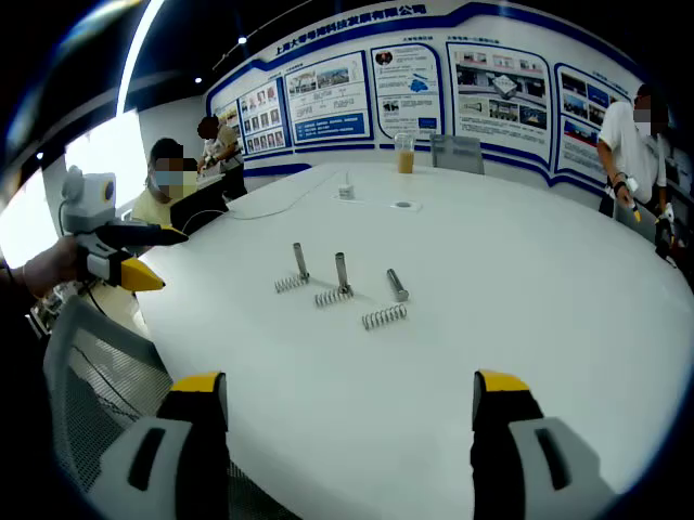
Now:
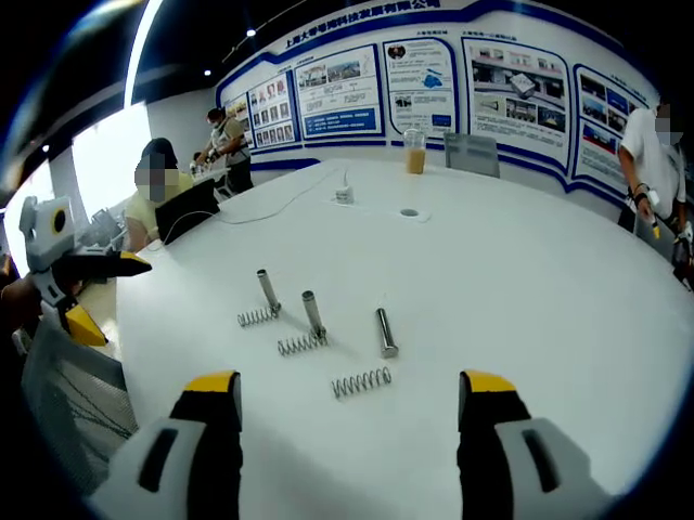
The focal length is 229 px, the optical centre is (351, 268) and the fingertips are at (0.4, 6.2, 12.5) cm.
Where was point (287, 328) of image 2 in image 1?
[318, 288]
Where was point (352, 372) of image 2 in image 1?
[377, 309]
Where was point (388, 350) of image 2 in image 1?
[401, 293]
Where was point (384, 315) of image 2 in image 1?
[393, 274]
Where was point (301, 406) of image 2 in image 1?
[339, 339]
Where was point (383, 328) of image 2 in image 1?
[394, 282]
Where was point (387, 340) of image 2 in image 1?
[399, 289]
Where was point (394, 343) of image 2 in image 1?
[405, 290]
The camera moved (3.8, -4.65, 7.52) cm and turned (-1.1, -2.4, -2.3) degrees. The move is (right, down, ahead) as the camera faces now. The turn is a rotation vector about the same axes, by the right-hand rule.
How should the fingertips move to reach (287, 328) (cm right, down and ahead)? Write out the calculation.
Same point in image 1: (318, 288)
Lens distortion: small
With the camera's turn undone = (318, 288) rotated by (1.1, 2.4, 2.3) degrees = (327, 282)
Parallax in y = 282 − 328 = -46 px
Pixels from centre = 282 − 268 = 14 px
Depth = (focal length × move down − pixels from centre × move ahead) ÷ parallax = (229 × (-4.65) − 14 × 7.52) ÷ (-46) = (-1064.85 − 105.28) ÷ (-46) = -1170.13 ÷ (-46) = 25.4 cm
Right of the camera ≈ -7.5 cm
Down from the camera ≈ 7.2 cm
Offset = (right, down, depth) − fingertips = (-7.5, 7.2, 25.4) − (0.4, 6.2, 12.5) = (-7.9, 1.0, 12.9) cm
Between the fingers? no
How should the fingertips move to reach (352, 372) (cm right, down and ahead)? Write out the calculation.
Same point in image 1: (377, 309)
Lens distortion: too large to triangulate
Depth ≈ 19.9 cm
Right of the camera ≈ 0.2 cm
Down from the camera ≈ 9.8 cm
Offset = (right, down, depth) − fingertips = (0.2, 9.8, 19.9) − (0.4, 6.2, 12.5) = (-0.2, 3.6, 7.4) cm
Between the fingers? no
